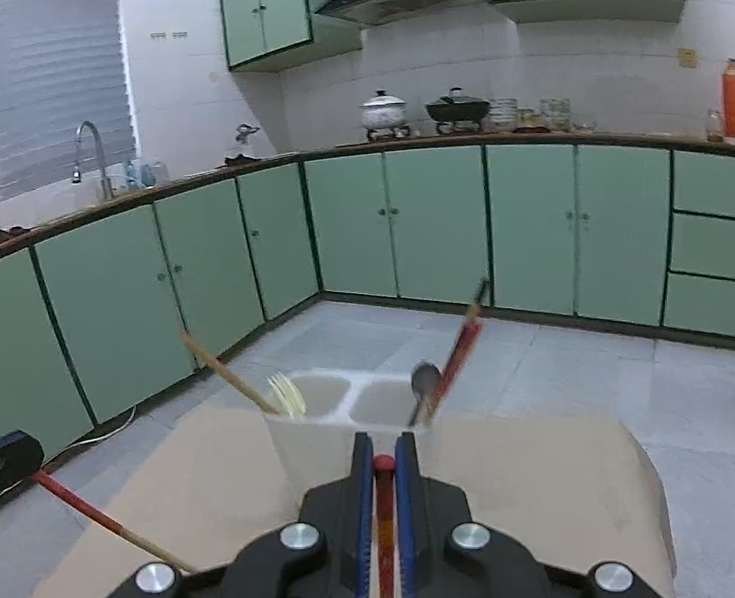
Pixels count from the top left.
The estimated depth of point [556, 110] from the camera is 5ft.
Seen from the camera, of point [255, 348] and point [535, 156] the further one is point [255, 348].
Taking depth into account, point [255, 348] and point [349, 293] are 2ft apart.
